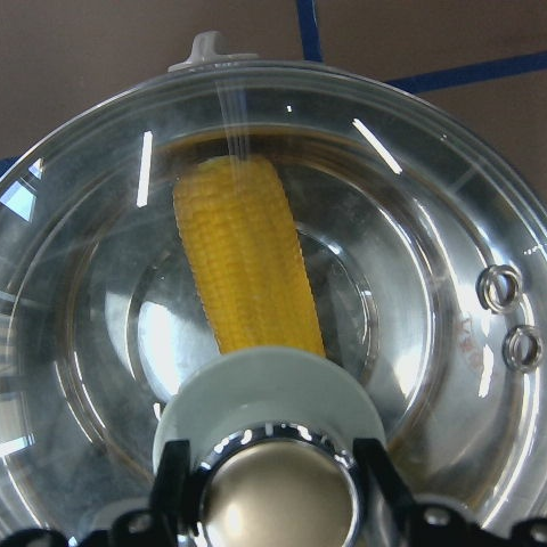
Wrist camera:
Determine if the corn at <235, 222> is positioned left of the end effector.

yes

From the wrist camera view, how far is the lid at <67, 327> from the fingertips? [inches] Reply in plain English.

The distance from the fingertips to the lid at <67, 327> is 4.7 inches.

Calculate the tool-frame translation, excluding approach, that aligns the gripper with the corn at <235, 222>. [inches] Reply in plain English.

To line the gripper up with the corn at <235, 222> in its own frame, it should move 0.4 inches to the left and 2.9 inches up.

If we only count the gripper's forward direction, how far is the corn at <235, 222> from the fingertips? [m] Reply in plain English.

The corn at <235, 222> lies ahead of the gripper tips, along the gripper axis, by 0.070 metres.

